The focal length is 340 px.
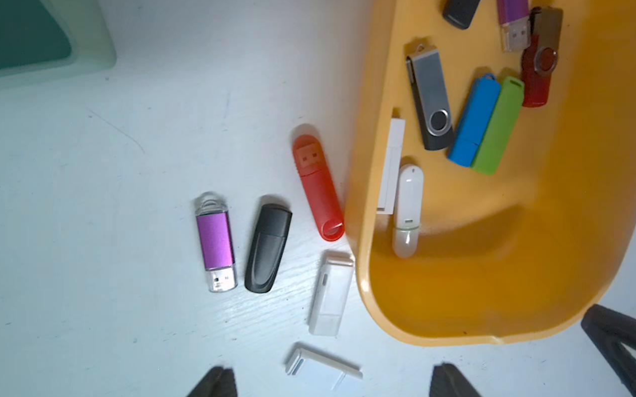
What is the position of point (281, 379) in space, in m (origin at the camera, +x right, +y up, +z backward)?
(-0.025, -0.119, -0.242)

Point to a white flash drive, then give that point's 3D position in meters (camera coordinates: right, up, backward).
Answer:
(330, 293), at (0.009, -0.058, -0.221)

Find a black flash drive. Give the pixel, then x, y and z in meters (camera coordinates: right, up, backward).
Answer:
[268,247], at (-0.029, -0.027, -0.202)

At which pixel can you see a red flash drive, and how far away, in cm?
[318, 182], 19.7 cm

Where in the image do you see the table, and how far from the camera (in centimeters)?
[69, 206], 18.2 centimeters

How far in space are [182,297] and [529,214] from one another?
0.24 meters

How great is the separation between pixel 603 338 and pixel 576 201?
86 mm

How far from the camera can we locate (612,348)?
0.17m

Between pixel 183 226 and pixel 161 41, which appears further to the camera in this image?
pixel 183 226

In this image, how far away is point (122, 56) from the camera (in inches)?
6.57

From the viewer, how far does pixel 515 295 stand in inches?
8.63

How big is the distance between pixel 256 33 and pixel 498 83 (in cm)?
14.6

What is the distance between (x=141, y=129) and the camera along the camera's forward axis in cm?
17.8

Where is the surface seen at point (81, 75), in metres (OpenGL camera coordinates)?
(-0.112, 0.055, -0.166)

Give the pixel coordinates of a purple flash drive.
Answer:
(215, 250)

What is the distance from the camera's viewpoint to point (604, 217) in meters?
0.20

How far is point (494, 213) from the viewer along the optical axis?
236mm

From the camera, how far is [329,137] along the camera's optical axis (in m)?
0.20

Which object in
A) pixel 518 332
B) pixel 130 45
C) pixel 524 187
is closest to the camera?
pixel 130 45

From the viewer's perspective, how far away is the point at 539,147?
0.23 meters

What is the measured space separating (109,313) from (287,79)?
16.2 cm

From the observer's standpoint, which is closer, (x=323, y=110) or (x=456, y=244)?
(x=323, y=110)
